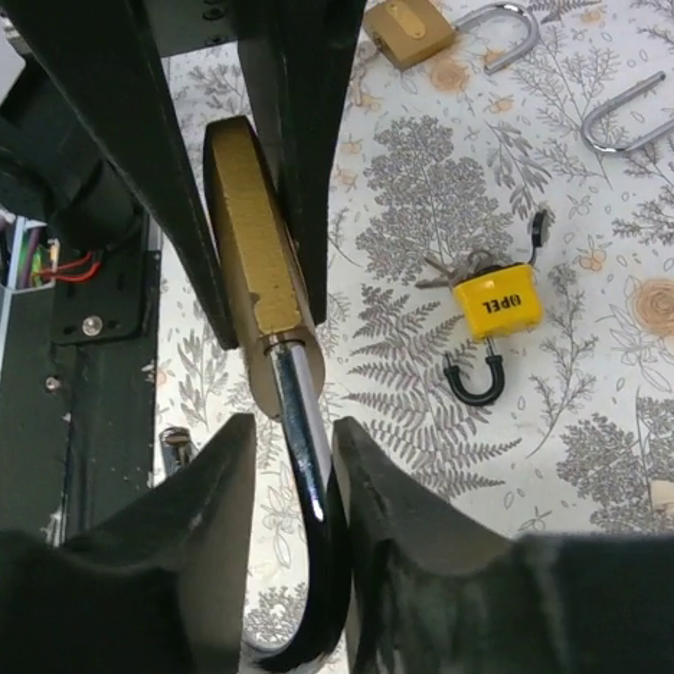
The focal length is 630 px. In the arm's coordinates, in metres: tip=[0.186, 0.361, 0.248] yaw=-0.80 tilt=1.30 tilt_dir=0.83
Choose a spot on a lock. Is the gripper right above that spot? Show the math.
Lock: at (496, 295)
Going straight down, the gripper lands at: (293, 429)
Error right in the picture ≈ 0.084 m
Error up in the picture ≈ 0.141 m
Picture right, in the arm's axes = (cos(yaw), sin(yaw)) = (cos(-0.80), sin(-0.80)) = (0.697, -0.717)
Picture up, in the arm's axes = (-sin(yaw), cos(yaw)) = (0.717, 0.697)
Move = error right × picture right + error up × picture up = 0.084 × (0.697, -0.717) + 0.141 × (0.717, 0.697) = (0.160, 0.038) m
Goal = tip + move = (0.186, 0.361) + (0.160, 0.038) = (0.346, 0.399) m
Length of the move = √(0.160² + 0.038²) = 0.164 m
Lined up (within 0.02 m)? 0.164 ≥ 0.02, so no
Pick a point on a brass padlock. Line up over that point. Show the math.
Brass padlock: at (411, 32)
Going straight down, the gripper lands at: (293, 429)
Error right in the picture ≈ 0.052 m
Error up in the picture ≈ 0.389 m
Picture right, in the arm's axes = (cos(yaw), sin(yaw)) = (cos(-0.80), sin(-0.80)) = (0.697, -0.717)
Picture up, in the arm's axes = (-sin(yaw), cos(yaw)) = (0.717, 0.697)
Move = error right × picture right + error up × picture up = 0.052 × (0.697, -0.717) + 0.389 × (0.717, 0.697) = (0.315, 0.234) m
Goal = tip + move = (0.186, 0.361) + (0.315, 0.234) = (0.501, 0.595) m
Length of the move = √(0.315² + 0.234²) = 0.392 m
Lined up before the move (within 0.02 m)? 0.392 ≥ 0.02, so no
